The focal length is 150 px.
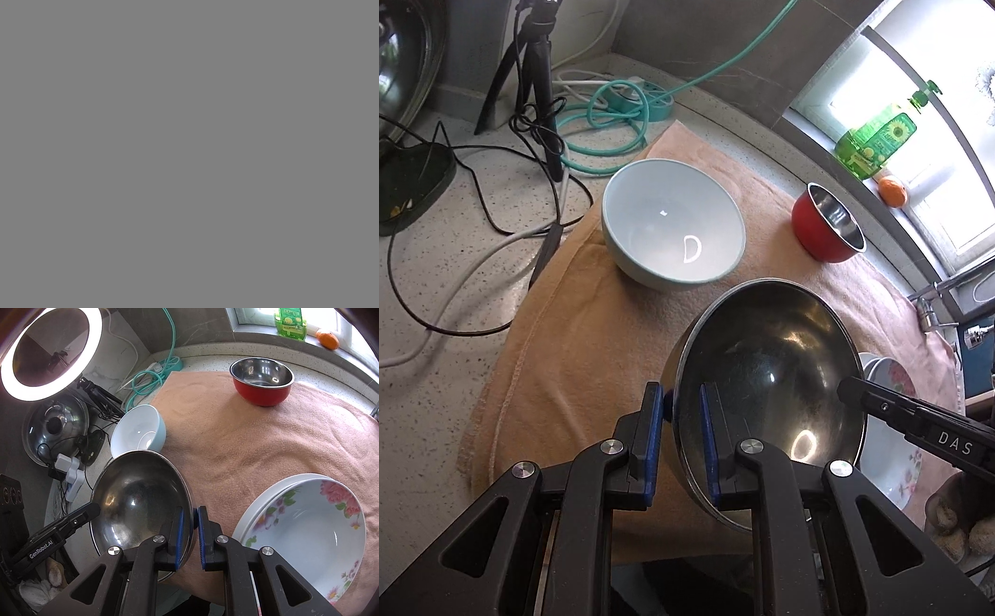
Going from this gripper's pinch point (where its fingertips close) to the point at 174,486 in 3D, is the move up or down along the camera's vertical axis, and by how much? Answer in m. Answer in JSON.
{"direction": "up", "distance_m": 0.022}

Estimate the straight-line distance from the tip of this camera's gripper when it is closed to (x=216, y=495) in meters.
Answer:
0.08

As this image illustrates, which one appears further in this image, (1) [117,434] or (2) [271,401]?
(1) [117,434]

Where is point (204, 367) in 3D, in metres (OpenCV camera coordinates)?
(0.042, -0.319, 0.358)

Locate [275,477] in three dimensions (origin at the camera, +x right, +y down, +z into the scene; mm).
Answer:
(116, 6, 177)

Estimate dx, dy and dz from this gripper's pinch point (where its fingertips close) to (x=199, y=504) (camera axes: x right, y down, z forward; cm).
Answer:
(1.3, 0.8, 7.5)

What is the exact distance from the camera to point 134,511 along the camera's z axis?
0.562 ft

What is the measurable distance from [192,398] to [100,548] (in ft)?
1.00

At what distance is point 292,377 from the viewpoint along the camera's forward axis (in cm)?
15.0

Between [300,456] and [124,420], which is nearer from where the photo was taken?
[300,456]

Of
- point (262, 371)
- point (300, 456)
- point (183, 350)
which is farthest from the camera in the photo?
point (183, 350)

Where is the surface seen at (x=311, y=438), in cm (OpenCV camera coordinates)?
(18.6, -5.3, 16.4)

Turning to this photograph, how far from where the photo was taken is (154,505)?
0.17 m

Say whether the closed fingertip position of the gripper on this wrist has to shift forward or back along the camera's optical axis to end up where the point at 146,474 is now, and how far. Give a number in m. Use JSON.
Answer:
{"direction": "forward", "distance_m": 0.038}

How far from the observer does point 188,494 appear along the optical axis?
0.394 feet

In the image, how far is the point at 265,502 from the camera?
0.13 metres

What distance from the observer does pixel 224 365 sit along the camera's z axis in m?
0.33

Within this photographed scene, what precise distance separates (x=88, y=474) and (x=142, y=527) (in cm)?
35.7

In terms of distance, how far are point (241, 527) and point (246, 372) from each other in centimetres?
25.8

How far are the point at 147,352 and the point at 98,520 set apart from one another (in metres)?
0.63

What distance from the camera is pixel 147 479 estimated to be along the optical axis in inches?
6.65

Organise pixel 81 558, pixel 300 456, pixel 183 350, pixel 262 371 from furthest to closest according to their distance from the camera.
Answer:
pixel 183 350
pixel 81 558
pixel 262 371
pixel 300 456

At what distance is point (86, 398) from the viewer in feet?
1.34

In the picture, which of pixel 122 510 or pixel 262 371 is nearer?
pixel 122 510

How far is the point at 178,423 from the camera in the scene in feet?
0.86

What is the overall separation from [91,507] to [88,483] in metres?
0.30

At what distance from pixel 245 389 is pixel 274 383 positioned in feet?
0.26
